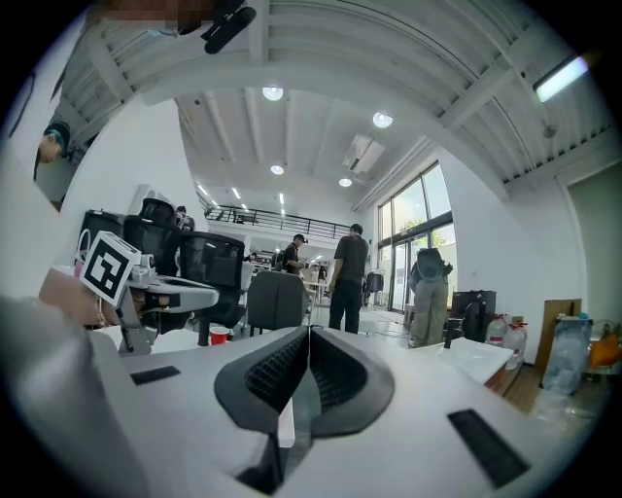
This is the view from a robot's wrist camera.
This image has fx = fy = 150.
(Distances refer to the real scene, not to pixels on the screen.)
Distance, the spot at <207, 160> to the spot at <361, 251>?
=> 840 cm
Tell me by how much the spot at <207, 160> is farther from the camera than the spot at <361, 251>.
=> 407 cm
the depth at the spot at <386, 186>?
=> 511 cm
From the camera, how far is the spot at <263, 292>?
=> 95 cm
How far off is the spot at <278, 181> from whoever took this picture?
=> 654 cm
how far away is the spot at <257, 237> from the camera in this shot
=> 632 cm
